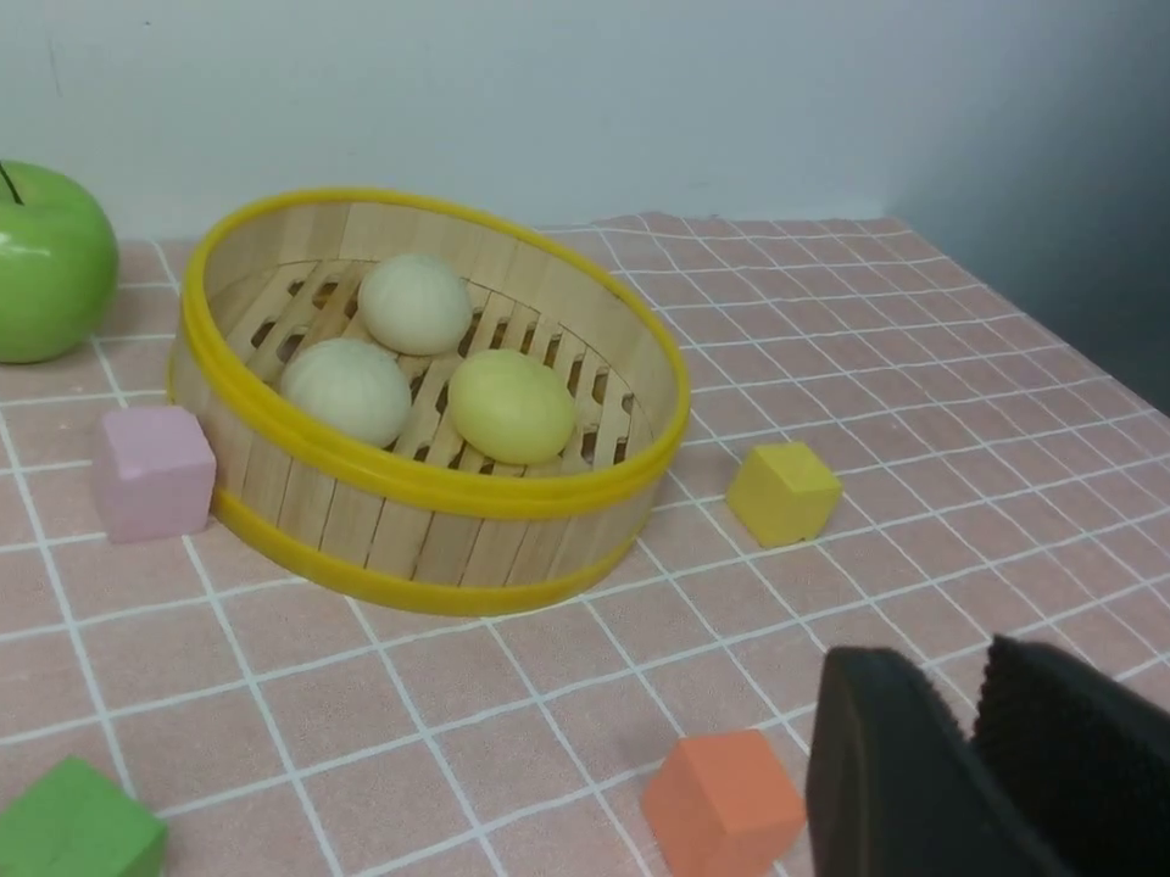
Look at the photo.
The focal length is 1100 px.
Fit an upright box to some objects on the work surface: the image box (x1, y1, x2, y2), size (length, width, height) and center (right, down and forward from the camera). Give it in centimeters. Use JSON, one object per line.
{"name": "purple block", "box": [93, 407, 216, 543], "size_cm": [3.7, 3.6, 3.5], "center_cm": [-16.2, 1.6, 39.9]}

